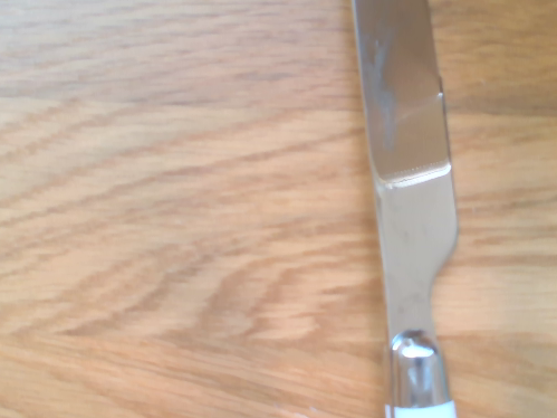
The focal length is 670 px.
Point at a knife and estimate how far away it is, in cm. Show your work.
Pixel: (404, 108)
Edge pixels: (378, 229), (457, 222)
Span in pixels = √((457 − 378)² + (229 − 222)²) = 79 px
Real span ≈ 1.8 cm
Depth = focal length × real span ÷ span in pixels = 670 × 1.8 ÷ 79 = 15.3 cm
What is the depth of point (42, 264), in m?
0.155
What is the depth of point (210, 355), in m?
0.157
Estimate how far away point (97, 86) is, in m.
0.157
